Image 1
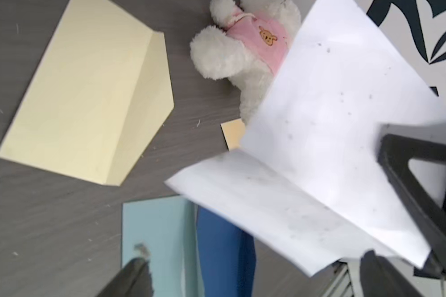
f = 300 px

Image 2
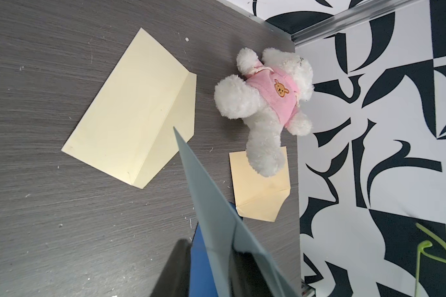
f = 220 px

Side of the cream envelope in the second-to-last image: left.
